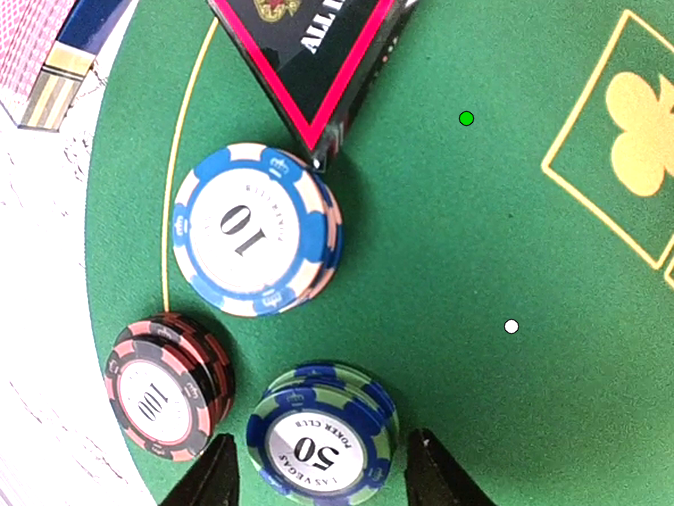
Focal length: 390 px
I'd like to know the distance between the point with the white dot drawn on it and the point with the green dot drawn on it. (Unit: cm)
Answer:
around 5 centimeters
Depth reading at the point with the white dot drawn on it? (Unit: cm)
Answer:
around 9 centimeters
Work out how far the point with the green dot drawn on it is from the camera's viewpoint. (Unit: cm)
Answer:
around 9 centimeters
